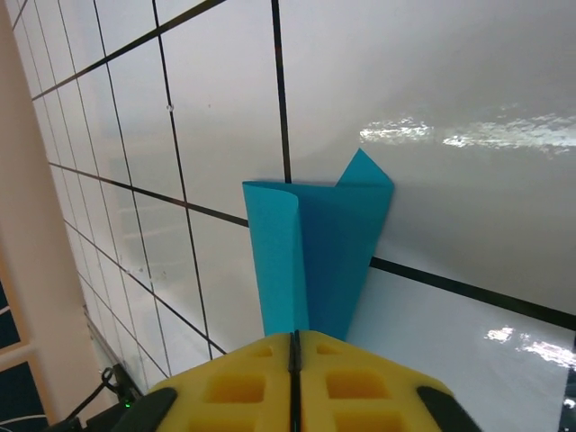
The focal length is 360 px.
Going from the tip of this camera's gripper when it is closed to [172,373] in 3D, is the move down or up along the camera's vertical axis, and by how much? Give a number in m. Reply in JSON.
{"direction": "down", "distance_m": 0.118}

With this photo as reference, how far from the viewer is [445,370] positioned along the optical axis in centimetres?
11.2

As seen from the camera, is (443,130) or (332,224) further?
(332,224)

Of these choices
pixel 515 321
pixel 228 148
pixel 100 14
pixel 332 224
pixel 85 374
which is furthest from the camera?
pixel 85 374

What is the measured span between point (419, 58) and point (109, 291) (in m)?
0.493

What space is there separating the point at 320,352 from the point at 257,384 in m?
0.016

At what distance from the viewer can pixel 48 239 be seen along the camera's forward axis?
0.638 m

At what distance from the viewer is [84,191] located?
442 millimetres

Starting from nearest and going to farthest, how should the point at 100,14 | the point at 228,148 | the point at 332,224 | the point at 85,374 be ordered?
the point at 332,224, the point at 228,148, the point at 100,14, the point at 85,374

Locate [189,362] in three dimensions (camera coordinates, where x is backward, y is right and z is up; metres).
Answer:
(-0.299, -0.083, -0.120)

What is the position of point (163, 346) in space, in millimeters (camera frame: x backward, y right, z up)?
(-348, -122, -125)

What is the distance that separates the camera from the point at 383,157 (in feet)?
0.359

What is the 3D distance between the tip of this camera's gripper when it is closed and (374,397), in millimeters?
29

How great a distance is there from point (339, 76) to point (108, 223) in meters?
0.351

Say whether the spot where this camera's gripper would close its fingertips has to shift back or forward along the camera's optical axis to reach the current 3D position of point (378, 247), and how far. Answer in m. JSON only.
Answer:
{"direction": "forward", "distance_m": 0.027}

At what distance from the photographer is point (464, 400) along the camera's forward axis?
10.9 centimetres

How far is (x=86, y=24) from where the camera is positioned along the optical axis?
0.924ft

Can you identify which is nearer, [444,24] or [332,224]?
[444,24]

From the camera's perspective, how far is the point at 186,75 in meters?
0.185

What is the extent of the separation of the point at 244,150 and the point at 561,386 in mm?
137

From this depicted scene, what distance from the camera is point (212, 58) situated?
164mm

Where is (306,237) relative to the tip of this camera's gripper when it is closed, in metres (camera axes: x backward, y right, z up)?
(-0.030, 0.004, 0.028)

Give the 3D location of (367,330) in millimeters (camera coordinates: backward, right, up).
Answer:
(-133, 30, -42)

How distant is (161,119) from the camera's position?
0.220 meters

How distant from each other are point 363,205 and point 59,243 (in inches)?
27.46

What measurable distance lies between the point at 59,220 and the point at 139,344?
35.2 centimetres
